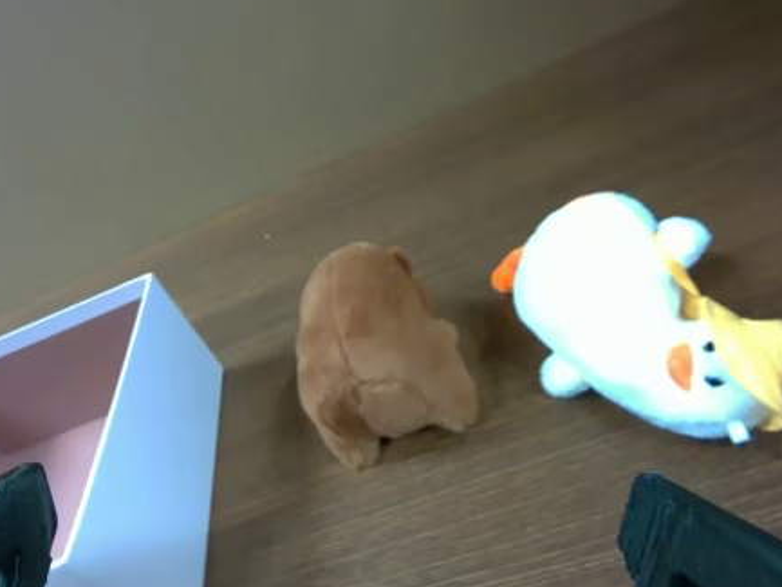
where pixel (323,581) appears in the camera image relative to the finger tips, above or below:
Below.
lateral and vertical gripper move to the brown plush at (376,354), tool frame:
1.1 cm to the right, 6.7 cm down.
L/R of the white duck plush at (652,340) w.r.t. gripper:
Right.
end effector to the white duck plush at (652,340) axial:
13.6 cm.
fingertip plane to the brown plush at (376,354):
15.1 cm.
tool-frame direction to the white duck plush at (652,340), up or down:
Down.
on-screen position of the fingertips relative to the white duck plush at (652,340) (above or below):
Below.
